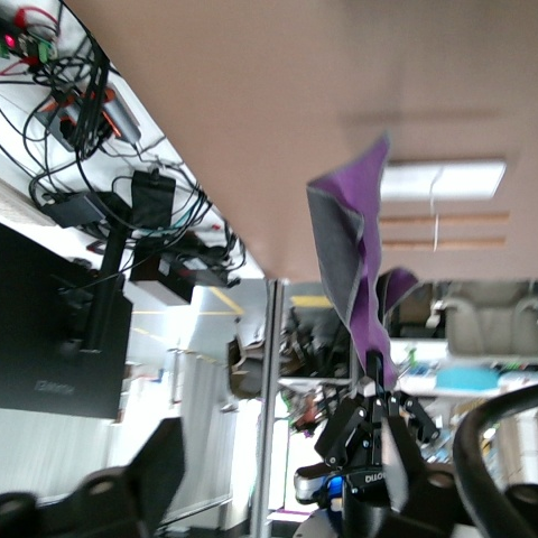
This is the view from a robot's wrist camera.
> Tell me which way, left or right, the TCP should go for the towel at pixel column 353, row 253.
right
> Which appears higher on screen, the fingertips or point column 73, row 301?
point column 73, row 301
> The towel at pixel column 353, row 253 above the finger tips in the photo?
yes
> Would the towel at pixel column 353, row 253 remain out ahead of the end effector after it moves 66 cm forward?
no
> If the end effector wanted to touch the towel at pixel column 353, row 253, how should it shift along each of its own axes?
5.4 cm to the right, 4.5 cm up and 27.9 cm forward
